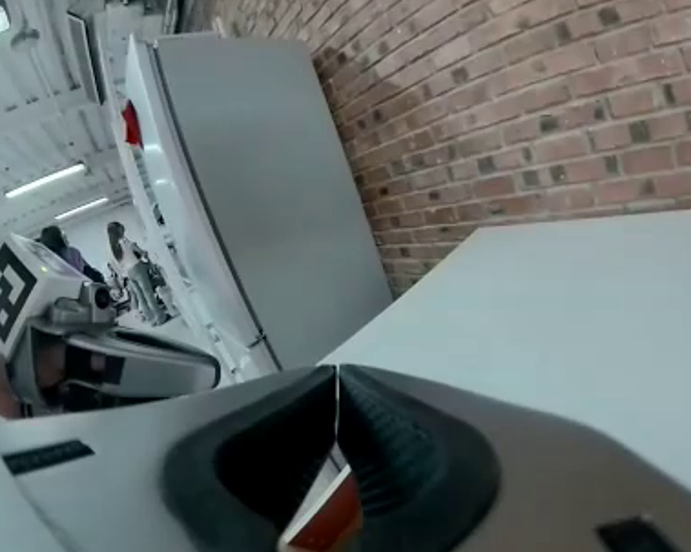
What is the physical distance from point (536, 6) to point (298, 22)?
70.2cm

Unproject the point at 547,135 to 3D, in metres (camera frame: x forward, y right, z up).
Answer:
(0.444, 0.417, 0.269)

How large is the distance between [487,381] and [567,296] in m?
0.17

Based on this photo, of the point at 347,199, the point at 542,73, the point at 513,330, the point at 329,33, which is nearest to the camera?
the point at 513,330

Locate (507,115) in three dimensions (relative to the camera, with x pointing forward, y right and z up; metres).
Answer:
(0.475, 0.350, 0.327)

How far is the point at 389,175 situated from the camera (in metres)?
0.75

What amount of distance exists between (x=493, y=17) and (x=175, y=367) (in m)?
0.74

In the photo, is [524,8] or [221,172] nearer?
[524,8]

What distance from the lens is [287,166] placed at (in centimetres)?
79.4

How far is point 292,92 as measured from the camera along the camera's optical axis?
30.07 inches

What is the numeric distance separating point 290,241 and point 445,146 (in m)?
0.53

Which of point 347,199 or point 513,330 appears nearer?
point 513,330

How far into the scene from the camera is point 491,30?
39.4 cm

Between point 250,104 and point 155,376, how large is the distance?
0.80m

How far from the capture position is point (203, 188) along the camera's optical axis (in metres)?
0.67

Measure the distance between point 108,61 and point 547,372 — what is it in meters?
1.83

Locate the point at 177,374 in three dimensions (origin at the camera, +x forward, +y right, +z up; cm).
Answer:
(16.5, -10.9, -6.8)

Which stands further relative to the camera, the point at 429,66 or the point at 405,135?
the point at 405,135

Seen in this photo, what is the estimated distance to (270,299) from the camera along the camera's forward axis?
2.715 feet

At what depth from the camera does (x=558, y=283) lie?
333 mm

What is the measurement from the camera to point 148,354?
0.16 metres

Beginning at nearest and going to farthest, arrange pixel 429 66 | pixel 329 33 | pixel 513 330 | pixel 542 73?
pixel 513 330 → pixel 542 73 → pixel 429 66 → pixel 329 33

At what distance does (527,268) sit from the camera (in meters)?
0.40
